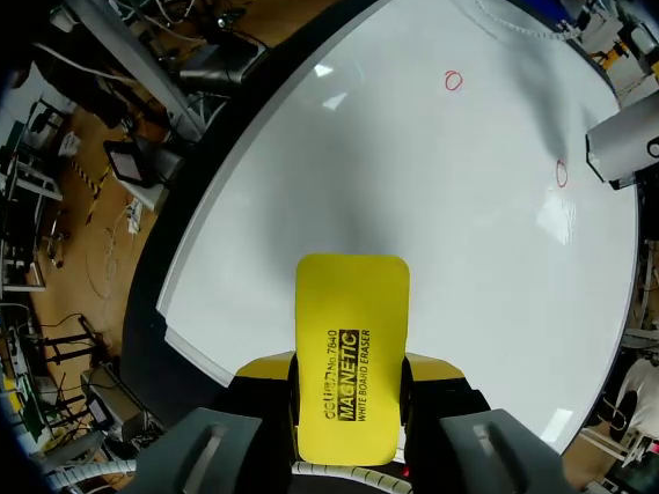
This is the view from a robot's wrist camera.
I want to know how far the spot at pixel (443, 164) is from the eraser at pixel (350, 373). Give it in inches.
Around 7.3 inches
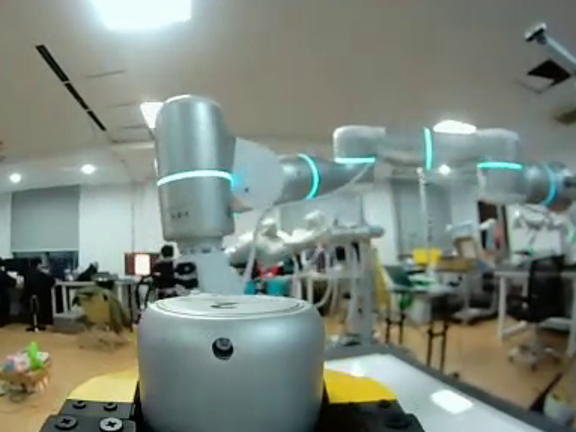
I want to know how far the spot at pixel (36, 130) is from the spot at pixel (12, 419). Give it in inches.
Around 121.3 inches
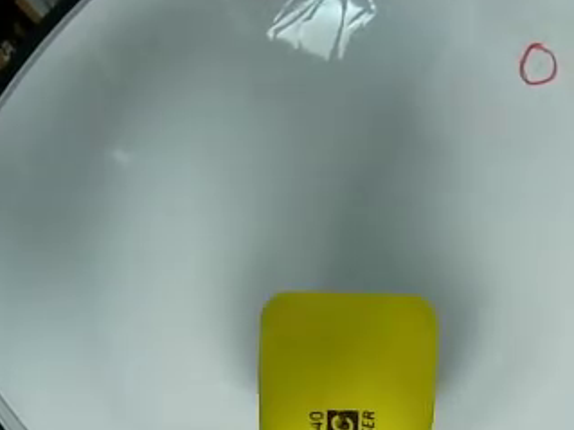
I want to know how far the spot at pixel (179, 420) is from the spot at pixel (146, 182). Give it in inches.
Around 4.5 inches
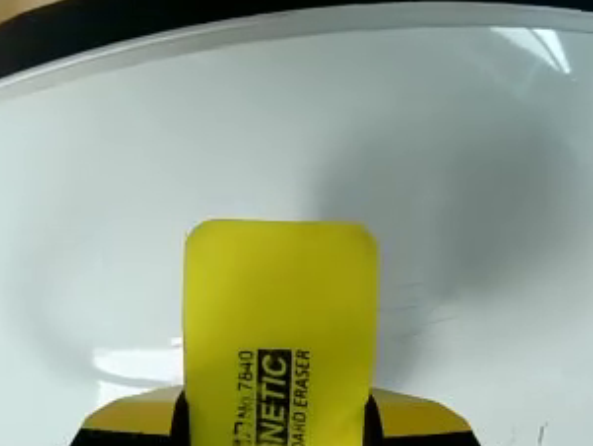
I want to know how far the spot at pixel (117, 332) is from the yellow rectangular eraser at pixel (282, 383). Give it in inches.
Around 5.3 inches
